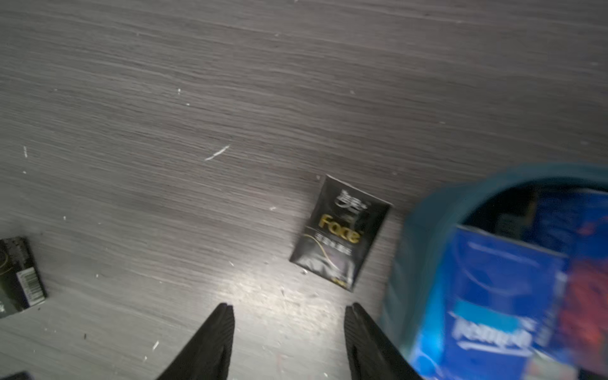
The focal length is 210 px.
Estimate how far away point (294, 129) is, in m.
0.163
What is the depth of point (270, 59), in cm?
16.1
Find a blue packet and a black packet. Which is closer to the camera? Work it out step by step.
Blue packet: at (490, 297), depth: about 9.6 cm
Black packet: at (349, 212), depth: about 14.0 cm
Comparison: 9.6 < 14.0
Closer to the camera: blue packet
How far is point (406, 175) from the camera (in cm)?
15.5
